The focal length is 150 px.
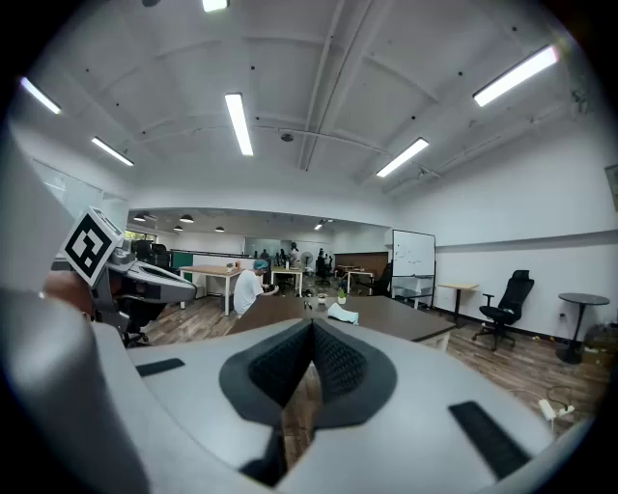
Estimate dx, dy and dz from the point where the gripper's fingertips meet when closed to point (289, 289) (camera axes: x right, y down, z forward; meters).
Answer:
(-0.753, 1.282, 4.369)

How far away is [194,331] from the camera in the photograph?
1.47 meters

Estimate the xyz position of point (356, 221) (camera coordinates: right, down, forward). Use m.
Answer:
(1.158, -0.703, 3.758)

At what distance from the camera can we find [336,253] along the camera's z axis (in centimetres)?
582.1

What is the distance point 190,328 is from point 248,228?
413.5 centimetres

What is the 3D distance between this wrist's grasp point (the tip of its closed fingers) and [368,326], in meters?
0.77

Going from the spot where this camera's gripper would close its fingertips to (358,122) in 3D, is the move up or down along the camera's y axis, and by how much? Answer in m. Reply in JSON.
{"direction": "up", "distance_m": 2.265}

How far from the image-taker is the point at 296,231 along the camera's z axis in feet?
18.25

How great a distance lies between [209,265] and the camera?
2837 millimetres

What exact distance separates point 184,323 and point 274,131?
146.79 inches

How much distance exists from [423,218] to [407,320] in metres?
3.30

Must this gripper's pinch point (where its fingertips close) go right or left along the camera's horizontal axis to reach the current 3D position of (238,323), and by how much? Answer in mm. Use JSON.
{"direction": "left", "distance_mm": 376}

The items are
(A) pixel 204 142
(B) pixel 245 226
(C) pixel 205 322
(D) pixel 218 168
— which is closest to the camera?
(C) pixel 205 322

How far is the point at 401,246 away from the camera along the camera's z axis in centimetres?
255.9

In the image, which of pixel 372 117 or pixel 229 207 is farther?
pixel 229 207

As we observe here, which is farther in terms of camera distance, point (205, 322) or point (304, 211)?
point (304, 211)

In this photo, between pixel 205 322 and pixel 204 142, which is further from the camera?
pixel 204 142

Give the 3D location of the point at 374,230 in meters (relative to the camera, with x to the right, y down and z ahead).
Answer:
(2.234, -0.651, 5.102)

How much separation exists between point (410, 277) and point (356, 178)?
2945mm

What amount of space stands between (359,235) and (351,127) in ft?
14.03

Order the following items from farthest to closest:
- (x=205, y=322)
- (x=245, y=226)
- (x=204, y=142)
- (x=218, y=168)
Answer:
(x=245, y=226)
(x=218, y=168)
(x=204, y=142)
(x=205, y=322)

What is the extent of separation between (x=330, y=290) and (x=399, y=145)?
442.2 cm

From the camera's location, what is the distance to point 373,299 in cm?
124.3

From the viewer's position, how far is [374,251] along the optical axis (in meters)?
5.03

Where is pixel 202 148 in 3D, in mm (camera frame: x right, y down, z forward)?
(-2748, -2475, 2671)

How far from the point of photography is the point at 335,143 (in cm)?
263.4

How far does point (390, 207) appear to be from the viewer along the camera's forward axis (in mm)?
4009
